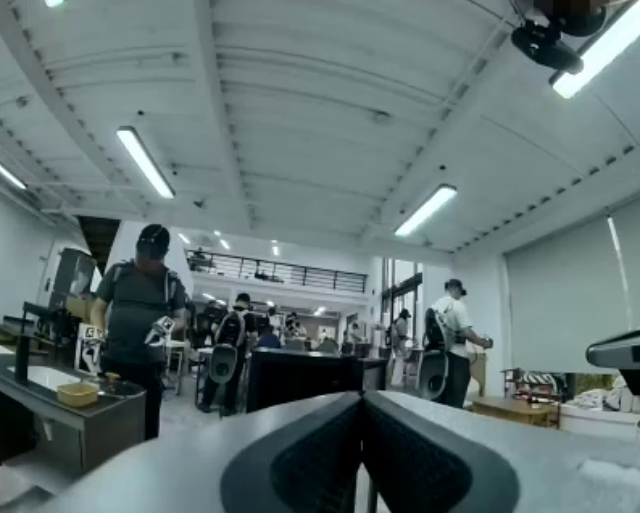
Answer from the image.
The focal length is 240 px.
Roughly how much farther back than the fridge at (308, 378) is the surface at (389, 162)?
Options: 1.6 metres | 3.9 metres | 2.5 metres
1.6 metres
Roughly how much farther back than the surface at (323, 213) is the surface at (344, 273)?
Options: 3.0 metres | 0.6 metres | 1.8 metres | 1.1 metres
1.8 metres
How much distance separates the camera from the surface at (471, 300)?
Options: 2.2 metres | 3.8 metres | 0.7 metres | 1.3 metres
3.8 metres
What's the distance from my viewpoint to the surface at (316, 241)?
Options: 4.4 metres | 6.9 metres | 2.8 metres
4.4 metres
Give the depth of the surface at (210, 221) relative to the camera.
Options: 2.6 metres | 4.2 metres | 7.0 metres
4.2 metres
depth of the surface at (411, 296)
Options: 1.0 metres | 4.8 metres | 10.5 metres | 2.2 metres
4.8 metres
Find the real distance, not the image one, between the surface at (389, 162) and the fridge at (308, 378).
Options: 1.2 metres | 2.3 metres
2.3 metres
